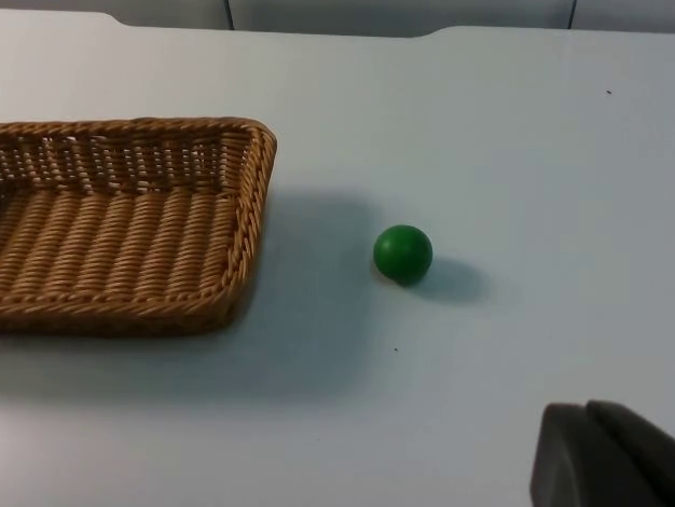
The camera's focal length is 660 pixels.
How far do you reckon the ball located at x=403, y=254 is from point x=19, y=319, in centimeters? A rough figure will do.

27 centimetres

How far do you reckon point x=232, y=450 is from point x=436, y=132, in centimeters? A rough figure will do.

36 centimetres

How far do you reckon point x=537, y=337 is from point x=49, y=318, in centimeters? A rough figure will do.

34 centimetres

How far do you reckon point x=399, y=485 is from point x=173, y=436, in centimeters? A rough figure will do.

15 centimetres

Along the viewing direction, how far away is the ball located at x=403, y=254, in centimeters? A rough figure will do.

48 centimetres

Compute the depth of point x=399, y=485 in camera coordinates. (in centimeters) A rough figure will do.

40 centimetres

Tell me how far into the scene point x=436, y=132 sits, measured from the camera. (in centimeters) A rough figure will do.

63 centimetres

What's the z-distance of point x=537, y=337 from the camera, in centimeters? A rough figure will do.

46 centimetres

